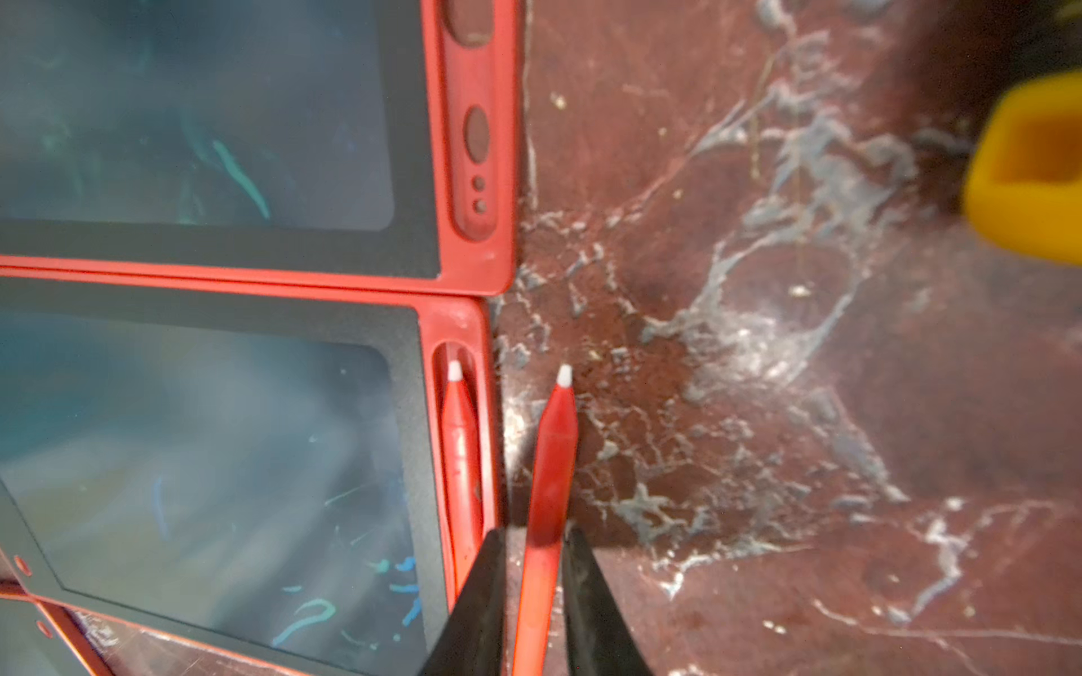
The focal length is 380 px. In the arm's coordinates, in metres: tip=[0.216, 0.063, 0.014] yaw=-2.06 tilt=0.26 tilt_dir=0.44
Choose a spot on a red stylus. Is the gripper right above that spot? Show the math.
Red stylus: at (551, 463)
Where the gripper would land: (534, 546)
Offset right in the image: about 0.003 m
Offset up in the image: about 0.024 m
Image right, in the arm's axes = (cos(yaw), sin(yaw)) = (cos(-2.06), sin(-2.06)) = (-0.470, -0.883)
Image up, in the arm's axes = (-sin(yaw), cos(yaw)) = (0.883, -0.470)
Move = offset right * image right + offset up * image up = 0.003 * (-0.470, -0.883) + 0.024 * (0.883, -0.470) = (0.020, -0.014) m
Target = tip + move = (0.216, 0.063) + (0.020, -0.014) = (0.236, 0.049) m
Length of the move = sqrt(0.020^2 + (-0.014)^2) = 0.024 m
Lined up (within 0.02 m)? 0.024 >= 0.02, so no
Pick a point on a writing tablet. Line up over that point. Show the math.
Writing tablet: at (205, 467)
Where the gripper would land: (534, 546)
Offset right in the image: about -0.105 m
Offset up in the image: about 0.004 m
Image right, in the arm's axes = (cos(yaw), sin(yaw)) = (cos(-2.06), sin(-2.06)) = (-0.470, -0.883)
Image up, in the arm's axes = (-sin(yaw), cos(yaw)) = (0.883, -0.470)
Move = offset right * image right + offset up * image up = -0.105 * (-0.470, -0.883) + 0.004 * (0.883, -0.470) = (0.053, 0.091) m
Target = tip + move = (0.216, 0.063) + (0.053, 0.091) = (0.269, 0.154) m
Length of the move = sqrt(0.053^2 + 0.091^2) = 0.105 m
Lined up already (within 0.02 m)? 0.105 >= 0.02, so no
